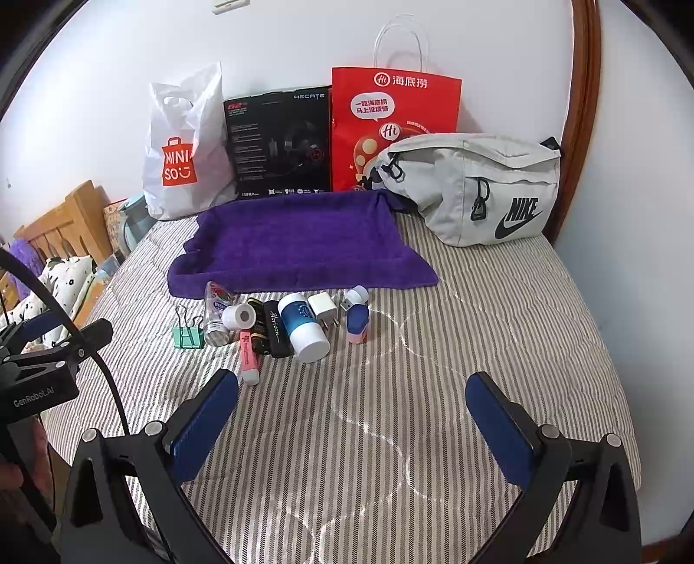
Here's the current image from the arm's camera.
how far away is point column 167, row 228 from the camera in this shot
47.9 cm

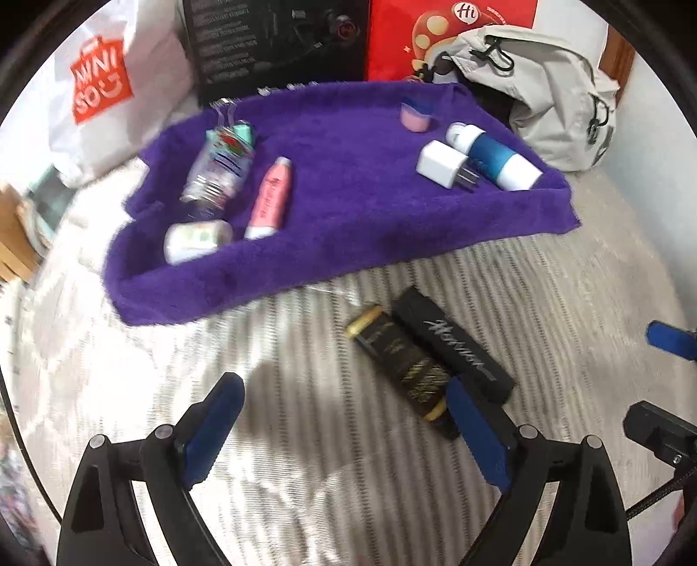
how far away is point column 457, row 143 from the camera in this shot
18.4 cm

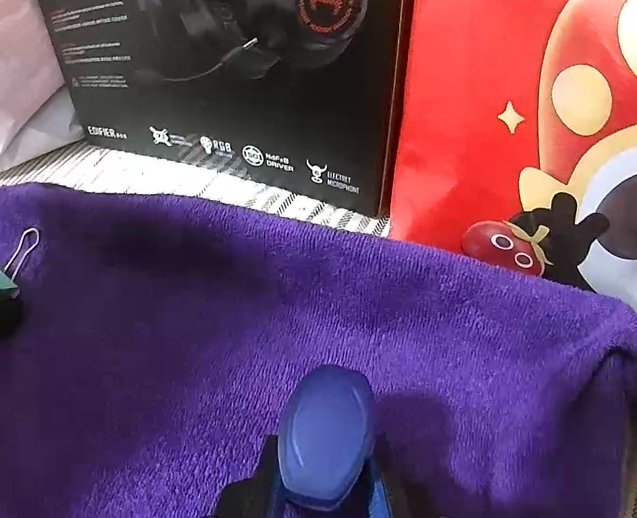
how far away is point column 450, row 398 from the camera in this shot
12.6 cm

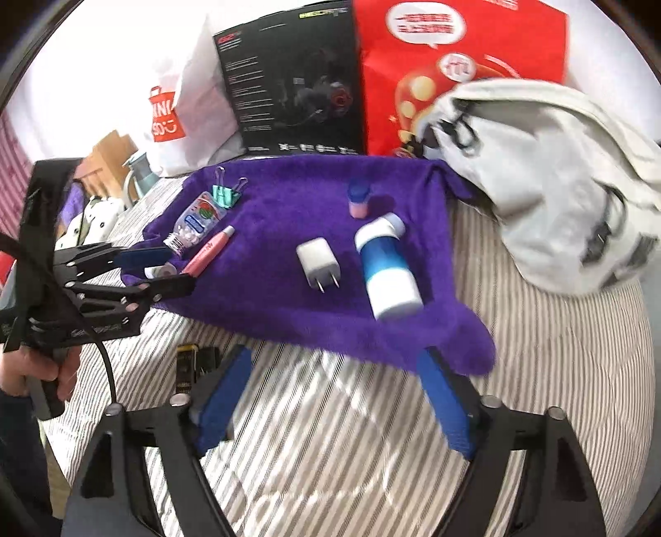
how far away is point column 448, row 466 from the camera in this shot
12.5 cm

